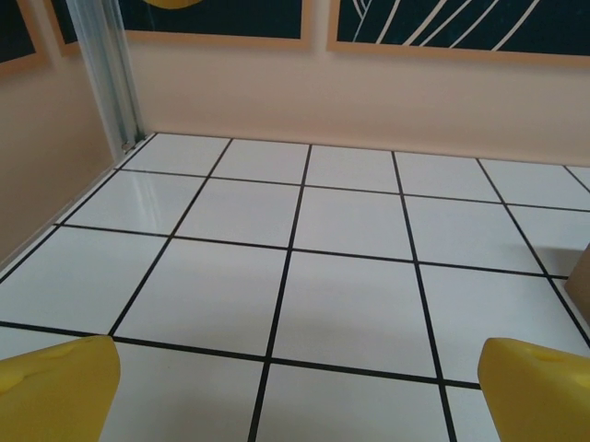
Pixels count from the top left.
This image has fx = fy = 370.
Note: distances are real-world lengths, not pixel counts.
The direct distance between pixel 443,322 and pixel 477,65 works out to 32.0 cm.
The straight-line distance between pixel 241,227 and pixel 292,344 is 12.4 cm.
The z-distance from the camera to pixel 523,40 is 39.3 cm.
The depth of pixel 429,24 is 39.6 cm.
The distance between the lens and pixel 292,344 is 22.2 cm.
The vector from pixel 429,24 to pixel 277,215 has a length of 27.4 cm.
Pixel 477,65 lies at roughly 41.2 cm from the camera.
Pixel 443,322 and pixel 277,215 differ in depth, and the closer of them is pixel 443,322.
